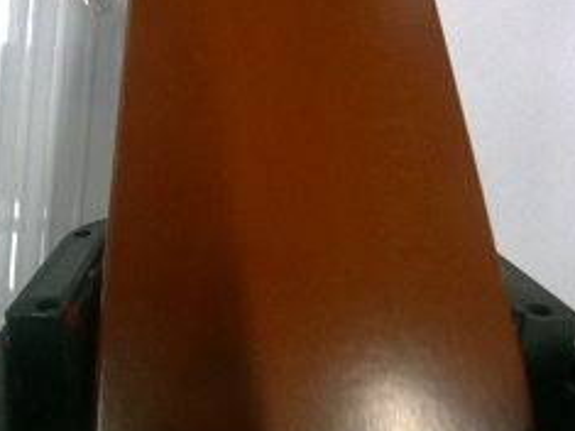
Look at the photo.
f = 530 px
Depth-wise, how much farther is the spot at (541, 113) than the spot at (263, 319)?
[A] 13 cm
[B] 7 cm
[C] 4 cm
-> A
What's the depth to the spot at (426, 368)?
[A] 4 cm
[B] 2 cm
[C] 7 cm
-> C
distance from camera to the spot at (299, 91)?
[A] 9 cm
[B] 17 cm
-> A
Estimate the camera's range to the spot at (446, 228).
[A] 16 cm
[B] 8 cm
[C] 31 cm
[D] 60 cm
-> B
